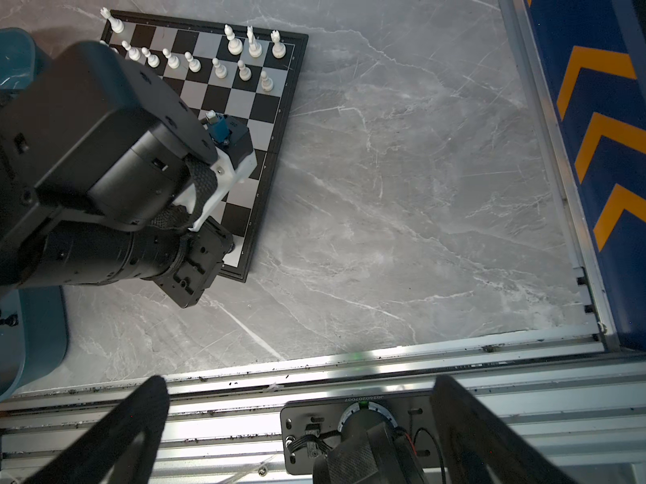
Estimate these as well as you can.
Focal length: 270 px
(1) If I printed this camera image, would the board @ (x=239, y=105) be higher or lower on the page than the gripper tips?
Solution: higher
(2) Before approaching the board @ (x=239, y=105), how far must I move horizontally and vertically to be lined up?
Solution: 7.4 cm to the left and 6.8 cm up
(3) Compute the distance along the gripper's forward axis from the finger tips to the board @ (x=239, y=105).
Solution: 33.7 cm
